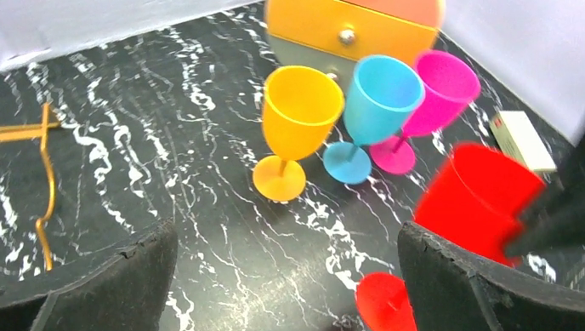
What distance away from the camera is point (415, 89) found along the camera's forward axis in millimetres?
436

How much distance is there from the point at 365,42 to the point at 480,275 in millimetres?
471

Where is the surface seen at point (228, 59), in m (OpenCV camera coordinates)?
(-0.109, -0.181, 0.635)

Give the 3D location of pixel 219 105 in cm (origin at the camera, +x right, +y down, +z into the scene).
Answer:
(-11.2, -9.2, 57.4)

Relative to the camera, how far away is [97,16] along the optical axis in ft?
1.91

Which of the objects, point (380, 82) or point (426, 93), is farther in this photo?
point (380, 82)

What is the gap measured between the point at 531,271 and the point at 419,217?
360 millimetres

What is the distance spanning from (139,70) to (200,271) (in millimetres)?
344

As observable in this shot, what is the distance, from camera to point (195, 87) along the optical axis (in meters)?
0.59

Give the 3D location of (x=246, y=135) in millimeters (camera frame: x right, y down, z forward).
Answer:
(-69, -44, 552)

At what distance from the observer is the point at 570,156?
7.78 inches

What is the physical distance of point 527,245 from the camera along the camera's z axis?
0.21m

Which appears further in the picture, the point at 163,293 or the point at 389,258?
the point at 389,258

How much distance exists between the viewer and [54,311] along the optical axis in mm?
72

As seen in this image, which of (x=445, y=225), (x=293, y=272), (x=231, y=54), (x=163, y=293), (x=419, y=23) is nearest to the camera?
(x=163, y=293)

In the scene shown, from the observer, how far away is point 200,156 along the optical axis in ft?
1.70

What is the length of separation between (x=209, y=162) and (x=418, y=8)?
33.7 cm

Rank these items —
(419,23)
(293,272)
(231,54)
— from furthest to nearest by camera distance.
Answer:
(231,54) → (419,23) → (293,272)

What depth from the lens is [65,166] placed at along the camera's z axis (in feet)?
1.55

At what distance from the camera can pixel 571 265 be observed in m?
0.53

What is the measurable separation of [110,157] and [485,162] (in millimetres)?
445

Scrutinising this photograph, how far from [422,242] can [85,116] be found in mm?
530

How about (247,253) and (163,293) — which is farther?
(247,253)
